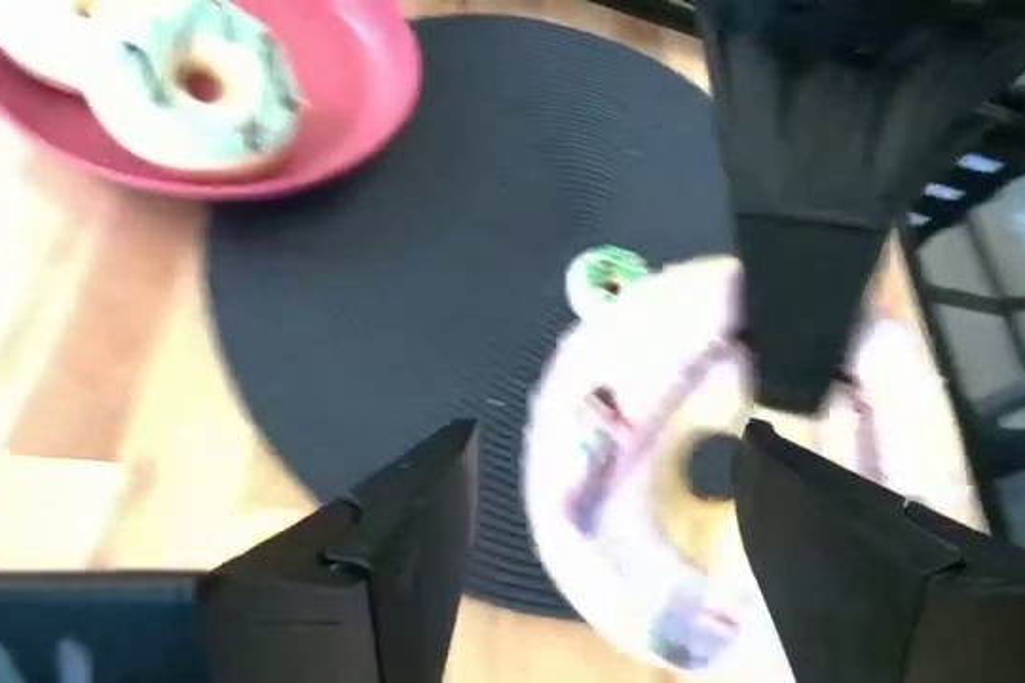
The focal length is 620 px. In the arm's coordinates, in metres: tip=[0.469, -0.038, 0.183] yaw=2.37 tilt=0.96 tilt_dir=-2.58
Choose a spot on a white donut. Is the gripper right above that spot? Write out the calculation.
White donut: pixel (31, 40)
Spot straight below the gripper: (452, 614)
Error right in the picture ~ -0.213 m
Error up in the picture ~ 0.212 m
Picture right, in the arm's axes = (cos(yaw), sin(yaw)) = (cos(2.37), sin(2.37)) = (-0.717, 0.697)
Picture up, in the arm's axes = (-sin(yaw), cos(yaw)) = (-0.697, -0.717)
Move = error right * picture right + error up * picture up = -0.213 * (-0.717, 0.697) + 0.212 * (-0.697, -0.717) = (0.005, -0.300) m
New position = tip + move = (0.469, -0.038) + (0.005, -0.300) = (0.474, -0.338) m
Length of the move = sqrt(0.005**2 + (-0.300)**2) = 0.300 m
Lined up (within 0.02 m)? 0.300 >= 0.02, so no
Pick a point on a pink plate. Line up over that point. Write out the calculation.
Pink plate: pixel (348, 38)
Spot straight below the gripper: (452, 614)
Error right in the picture ~ -0.096 m
Error up in the picture ~ 0.303 m
Picture right, in the arm's axes = (cos(yaw), sin(yaw)) = (cos(2.37), sin(2.37)) = (-0.717, 0.697)
Picture up, in the arm's axes = (-sin(yaw), cos(yaw)) = (-0.697, -0.717)
Move = error right * picture right + error up * picture up = -0.096 * (-0.717, 0.697) + 0.303 * (-0.697, -0.717) = (-0.142, -0.284) m
New position = tip + move = (0.469, -0.038) + (-0.142, -0.284) = (0.327, -0.322) m
Length of the move = sqrt((-0.142)**2 + (-0.284)**2) = 0.318 m
Lined up before moving (within 0.02 m)? 0.318 >= 0.02, so no
